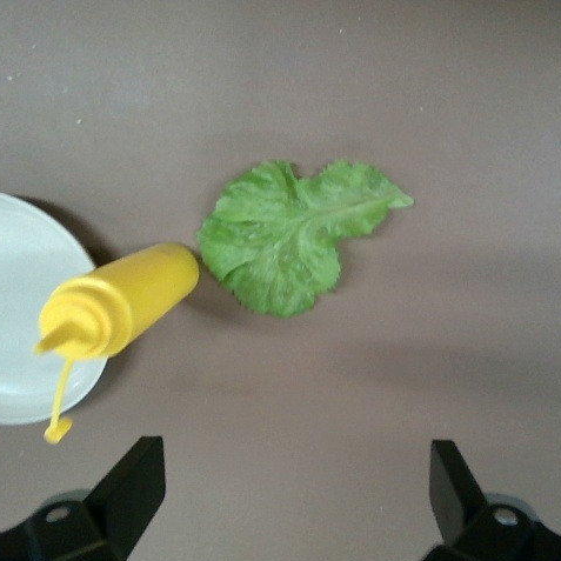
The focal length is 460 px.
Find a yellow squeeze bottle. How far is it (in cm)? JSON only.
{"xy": [94, 314], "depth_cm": 23.3}
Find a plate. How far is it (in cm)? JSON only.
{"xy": [13, 253], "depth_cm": 37.5}
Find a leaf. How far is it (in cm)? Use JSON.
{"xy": [276, 224], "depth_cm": 35.5}
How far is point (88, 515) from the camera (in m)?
0.109
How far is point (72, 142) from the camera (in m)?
0.360
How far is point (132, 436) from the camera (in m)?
0.421
